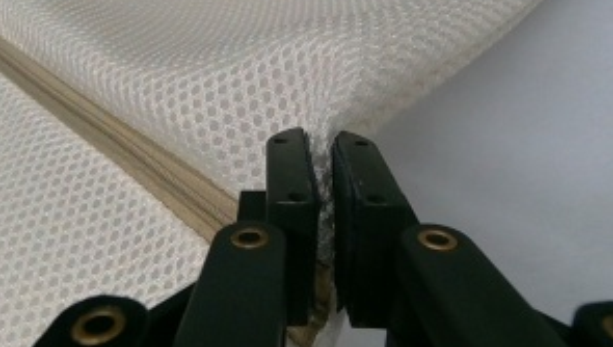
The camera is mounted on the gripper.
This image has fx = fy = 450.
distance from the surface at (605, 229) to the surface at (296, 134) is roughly 4.6 inches
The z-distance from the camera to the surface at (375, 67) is 5.0 inches.
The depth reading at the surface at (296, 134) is 4.3 inches.
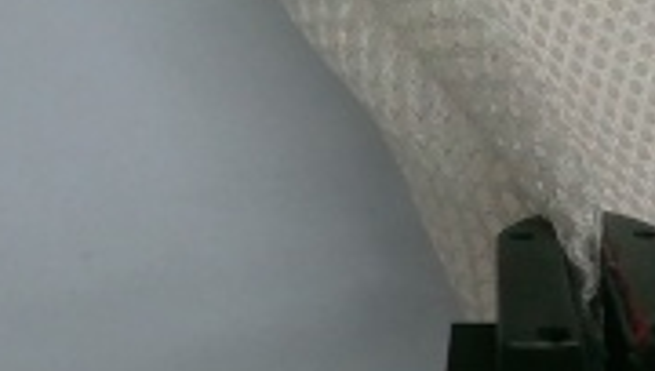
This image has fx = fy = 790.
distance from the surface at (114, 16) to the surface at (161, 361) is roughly 3.0 inches
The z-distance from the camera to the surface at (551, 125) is 4.7 inches.
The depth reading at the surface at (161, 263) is 6.1 inches.
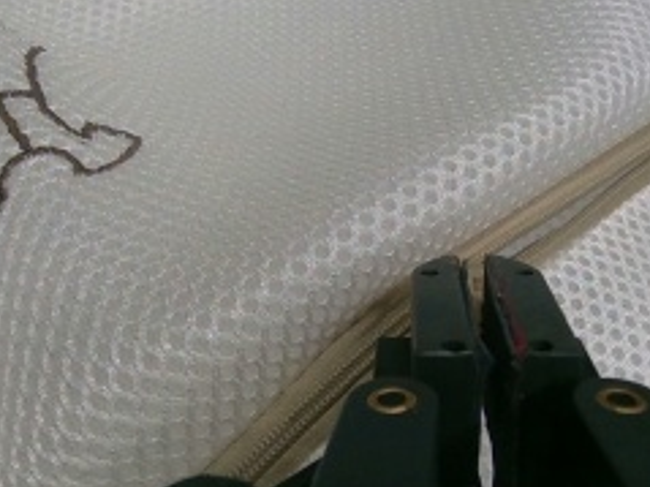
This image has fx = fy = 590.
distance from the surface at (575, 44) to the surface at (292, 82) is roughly 3.2 inches
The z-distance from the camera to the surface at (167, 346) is 4.1 inches.
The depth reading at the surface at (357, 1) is 7.7 inches.
